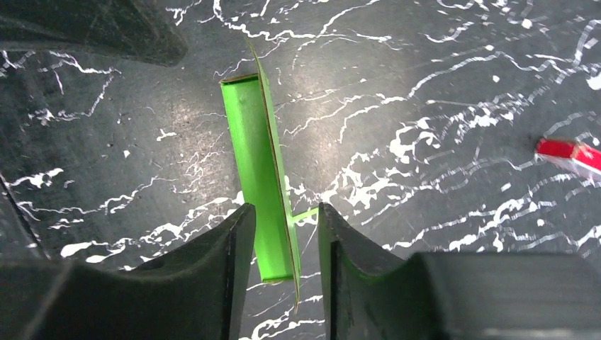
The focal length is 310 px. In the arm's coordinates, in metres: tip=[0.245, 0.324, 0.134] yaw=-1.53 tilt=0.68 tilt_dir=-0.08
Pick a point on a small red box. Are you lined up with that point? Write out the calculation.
Small red box: at (568, 154)
Spot straight below the gripper: (282, 194)
Gap right in the picture ≈ 0.241 m
Gap up in the picture ≈ 0.011 m
Picture right, in the arm's axes = (cos(yaw), sin(yaw)) = (cos(-1.53), sin(-1.53)) = (0.041, -0.999)
Picture up, in the arm's axes = (-sin(yaw), cos(yaw)) = (0.999, 0.041)
Move = gap right × picture right + gap up × picture up = 0.241 × (0.041, -0.999) + 0.011 × (0.999, 0.041) = (0.021, -0.240) m
New position = tip + move = (0.245, 0.324) + (0.021, -0.240) = (0.266, 0.084) m
Length of the move = √(0.021² + (-0.240)²) = 0.241 m
Lined up (within 0.02 m)? 0.241 ≥ 0.02, so no
